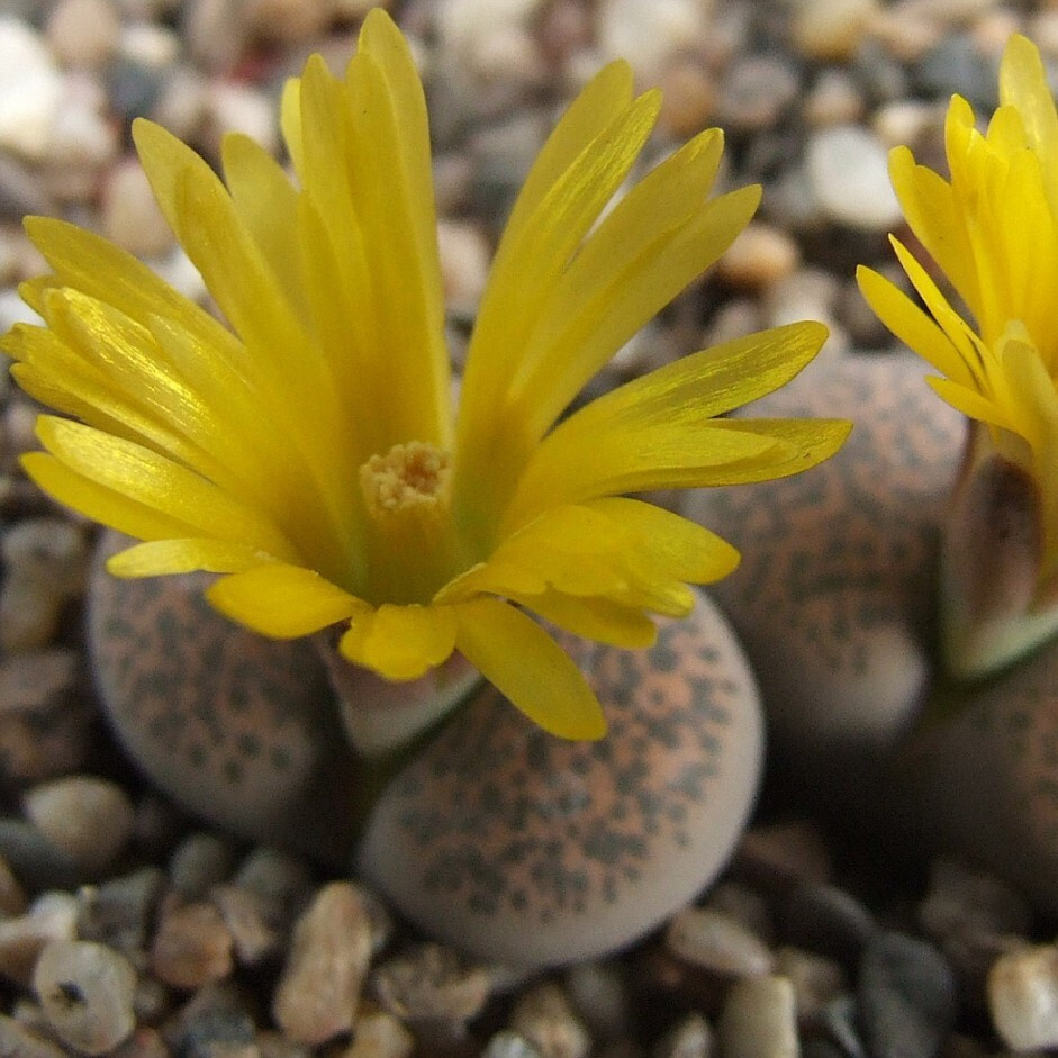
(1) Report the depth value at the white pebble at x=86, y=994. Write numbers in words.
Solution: nine centimetres
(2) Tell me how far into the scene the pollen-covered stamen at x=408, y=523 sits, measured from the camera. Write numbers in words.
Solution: nine centimetres
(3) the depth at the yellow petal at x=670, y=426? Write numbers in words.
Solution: eight centimetres
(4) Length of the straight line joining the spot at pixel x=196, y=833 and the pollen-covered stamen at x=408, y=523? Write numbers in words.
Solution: three centimetres
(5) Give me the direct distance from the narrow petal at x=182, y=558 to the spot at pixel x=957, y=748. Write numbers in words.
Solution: four centimetres
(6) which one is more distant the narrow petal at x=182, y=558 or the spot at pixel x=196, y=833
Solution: the spot at pixel x=196, y=833
